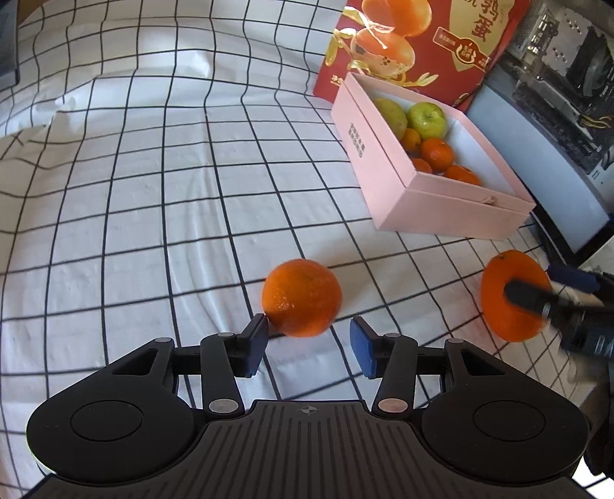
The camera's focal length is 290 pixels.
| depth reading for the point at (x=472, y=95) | 0.360 m |
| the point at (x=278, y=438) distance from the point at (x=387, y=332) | 0.154 m |
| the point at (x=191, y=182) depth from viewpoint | 0.220 m |
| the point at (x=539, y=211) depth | 0.326 m |
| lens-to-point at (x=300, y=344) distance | 0.170 m |
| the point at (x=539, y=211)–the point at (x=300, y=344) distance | 0.407 m |
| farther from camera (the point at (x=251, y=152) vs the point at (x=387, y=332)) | the point at (x=251, y=152) |
